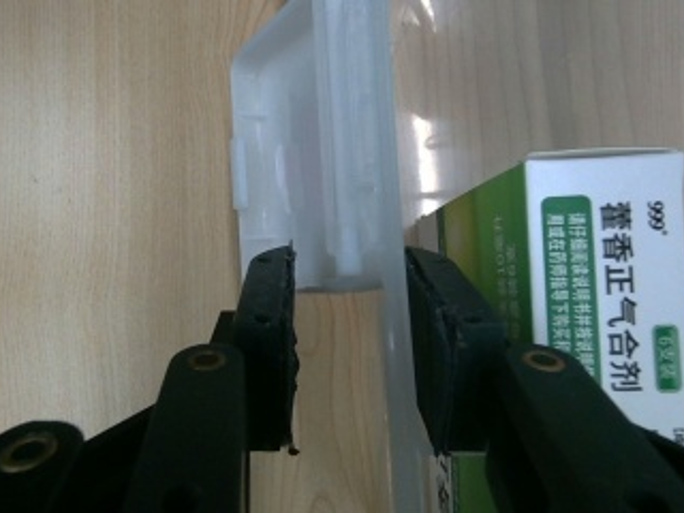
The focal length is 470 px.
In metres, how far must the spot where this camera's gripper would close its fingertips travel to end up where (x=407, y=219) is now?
0.08

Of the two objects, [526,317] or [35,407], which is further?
[35,407]

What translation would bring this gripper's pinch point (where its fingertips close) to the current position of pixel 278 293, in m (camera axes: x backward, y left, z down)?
(0.028, 0.012, 0.000)

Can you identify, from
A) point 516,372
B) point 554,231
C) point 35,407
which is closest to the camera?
point 516,372

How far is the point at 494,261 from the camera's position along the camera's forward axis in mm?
86

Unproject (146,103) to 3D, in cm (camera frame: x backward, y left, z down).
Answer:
(-18.0, 7.8, -6.1)

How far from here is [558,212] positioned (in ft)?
0.29

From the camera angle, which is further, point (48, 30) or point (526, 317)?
point (48, 30)

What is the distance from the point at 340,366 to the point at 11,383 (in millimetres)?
129

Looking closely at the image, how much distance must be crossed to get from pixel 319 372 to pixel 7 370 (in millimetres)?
122

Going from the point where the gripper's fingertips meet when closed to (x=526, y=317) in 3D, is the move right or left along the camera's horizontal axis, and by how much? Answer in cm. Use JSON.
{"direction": "right", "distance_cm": 2.9}

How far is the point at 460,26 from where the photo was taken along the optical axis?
7.27 inches

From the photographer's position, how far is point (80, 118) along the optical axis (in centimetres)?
17.8

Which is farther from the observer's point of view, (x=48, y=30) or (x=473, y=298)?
(x=48, y=30)

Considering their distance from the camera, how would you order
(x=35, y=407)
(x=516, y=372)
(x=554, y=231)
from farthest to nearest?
1. (x=35, y=407)
2. (x=554, y=231)
3. (x=516, y=372)

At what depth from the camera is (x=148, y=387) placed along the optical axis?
0.17 meters

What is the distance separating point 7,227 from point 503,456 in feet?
0.63

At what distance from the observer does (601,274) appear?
87 mm

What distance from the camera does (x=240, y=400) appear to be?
0.06m

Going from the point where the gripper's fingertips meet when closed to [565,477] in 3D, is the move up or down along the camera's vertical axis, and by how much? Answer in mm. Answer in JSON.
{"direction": "down", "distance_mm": 17}

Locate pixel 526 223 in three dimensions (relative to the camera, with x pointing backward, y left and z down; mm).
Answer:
(-89, -34, -6)

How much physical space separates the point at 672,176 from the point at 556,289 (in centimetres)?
2.9

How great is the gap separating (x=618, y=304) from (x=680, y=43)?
0.16 m

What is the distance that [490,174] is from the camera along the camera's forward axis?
0.597ft

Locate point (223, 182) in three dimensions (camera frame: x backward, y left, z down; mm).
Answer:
(-179, 47, -29)

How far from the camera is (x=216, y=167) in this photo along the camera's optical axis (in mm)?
180
